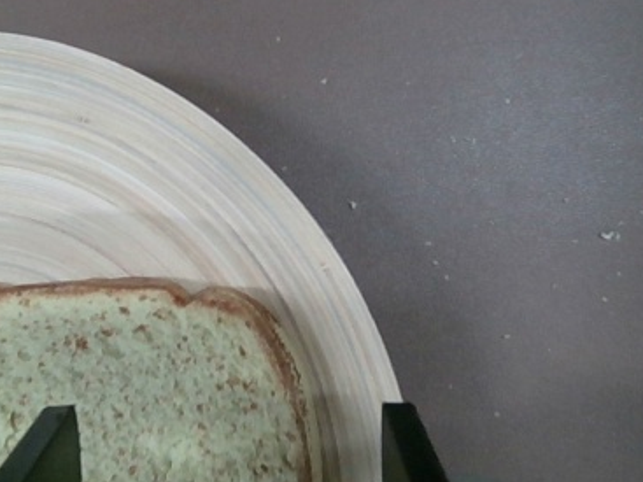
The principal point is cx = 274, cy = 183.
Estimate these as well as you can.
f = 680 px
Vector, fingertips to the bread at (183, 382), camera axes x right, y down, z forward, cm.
-1.5, -0.3, 2.9
